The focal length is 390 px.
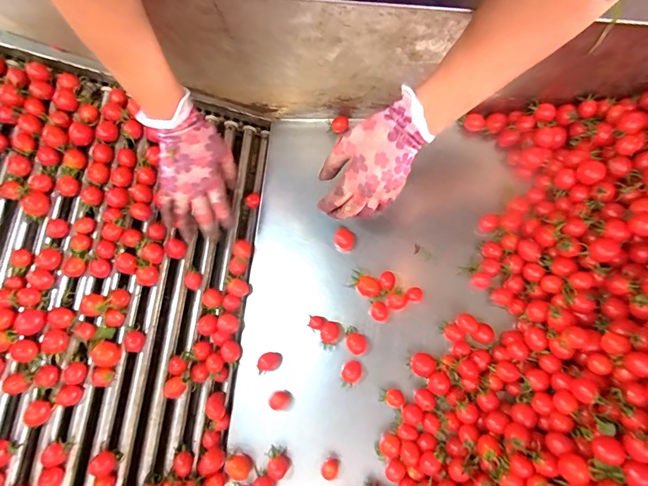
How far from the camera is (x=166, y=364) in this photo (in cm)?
56.4

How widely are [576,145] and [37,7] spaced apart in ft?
2.33

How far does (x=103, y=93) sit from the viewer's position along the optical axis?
2.004 feet

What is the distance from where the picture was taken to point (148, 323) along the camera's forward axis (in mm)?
570

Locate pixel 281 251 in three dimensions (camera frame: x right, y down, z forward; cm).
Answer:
(-6.8, 1.4, 63.4)

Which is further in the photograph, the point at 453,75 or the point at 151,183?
the point at 151,183

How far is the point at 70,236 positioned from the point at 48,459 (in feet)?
0.93

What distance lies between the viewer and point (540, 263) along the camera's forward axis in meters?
0.52

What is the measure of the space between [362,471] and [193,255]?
0.39 m

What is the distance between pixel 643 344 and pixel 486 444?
7.99 inches

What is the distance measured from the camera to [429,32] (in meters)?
0.45

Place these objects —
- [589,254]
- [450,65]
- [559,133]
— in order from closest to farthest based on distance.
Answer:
[450,65] < [589,254] < [559,133]

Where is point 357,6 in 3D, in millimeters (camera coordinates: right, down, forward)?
(37, -256, 424)

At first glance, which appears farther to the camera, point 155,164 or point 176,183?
point 155,164

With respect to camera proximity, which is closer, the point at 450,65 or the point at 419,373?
the point at 450,65

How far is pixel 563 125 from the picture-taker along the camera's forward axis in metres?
0.55

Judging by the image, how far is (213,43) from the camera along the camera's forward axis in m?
0.52

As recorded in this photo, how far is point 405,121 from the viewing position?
43.3 centimetres

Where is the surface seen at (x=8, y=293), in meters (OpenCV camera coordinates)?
(-0.397, 0.063, 0.494)

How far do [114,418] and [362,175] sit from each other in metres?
0.46

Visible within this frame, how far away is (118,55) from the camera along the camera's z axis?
39.7 cm

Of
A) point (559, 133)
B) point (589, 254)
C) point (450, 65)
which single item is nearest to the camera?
point (450, 65)

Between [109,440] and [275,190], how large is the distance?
1.372 ft
